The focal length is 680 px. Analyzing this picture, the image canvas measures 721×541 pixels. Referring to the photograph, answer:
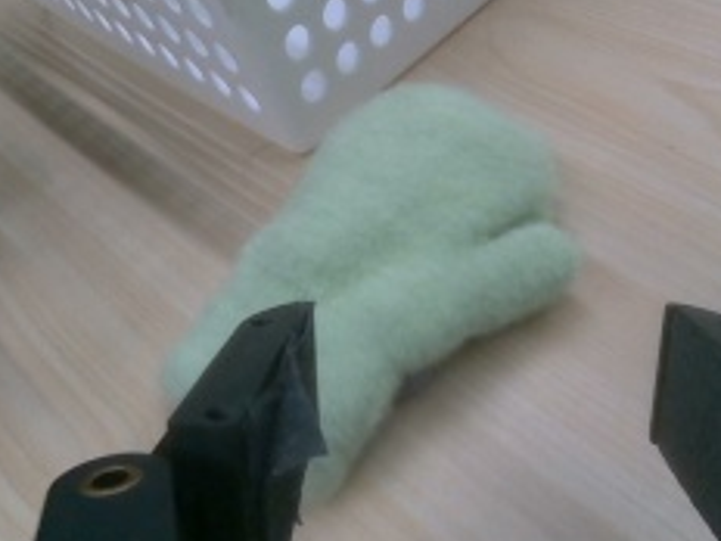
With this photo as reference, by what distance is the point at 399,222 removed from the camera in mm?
165

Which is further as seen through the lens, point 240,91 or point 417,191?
point 240,91

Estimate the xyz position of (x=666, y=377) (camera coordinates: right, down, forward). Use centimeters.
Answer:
(4.6, 1.6, 9.6)

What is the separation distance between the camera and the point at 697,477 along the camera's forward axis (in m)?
0.085

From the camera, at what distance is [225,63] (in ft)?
0.673

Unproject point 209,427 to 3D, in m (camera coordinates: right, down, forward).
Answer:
(-0.015, 0.016, 0.068)

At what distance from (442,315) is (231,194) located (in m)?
0.099

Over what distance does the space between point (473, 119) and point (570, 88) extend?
2.17 inches

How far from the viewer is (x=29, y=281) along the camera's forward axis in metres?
0.224

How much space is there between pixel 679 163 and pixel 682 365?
11.4 centimetres

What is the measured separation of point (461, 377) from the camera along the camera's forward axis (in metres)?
0.164

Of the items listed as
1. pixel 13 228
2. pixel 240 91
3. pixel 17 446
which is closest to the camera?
pixel 17 446

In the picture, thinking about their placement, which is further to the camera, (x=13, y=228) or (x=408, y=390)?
(x=13, y=228)

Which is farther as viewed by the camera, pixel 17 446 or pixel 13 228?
pixel 13 228

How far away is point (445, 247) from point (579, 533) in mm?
71

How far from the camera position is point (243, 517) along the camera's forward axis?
69 millimetres

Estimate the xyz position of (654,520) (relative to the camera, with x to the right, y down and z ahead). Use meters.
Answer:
(0.061, 0.052, 0.132)

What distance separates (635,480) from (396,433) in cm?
5.5

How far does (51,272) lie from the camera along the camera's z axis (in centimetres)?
22.4

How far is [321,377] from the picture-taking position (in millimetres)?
148

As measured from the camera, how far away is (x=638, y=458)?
0.140m

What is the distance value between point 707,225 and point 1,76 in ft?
0.939

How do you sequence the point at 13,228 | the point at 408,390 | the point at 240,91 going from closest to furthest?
the point at 408,390, the point at 240,91, the point at 13,228
